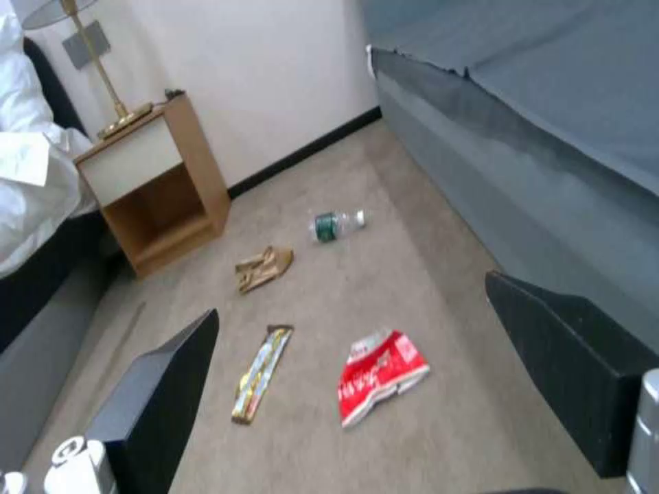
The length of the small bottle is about 16.7 centimetres.
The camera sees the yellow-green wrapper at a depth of 73.2 centimetres.
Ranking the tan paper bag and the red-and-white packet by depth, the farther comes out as the tan paper bag.
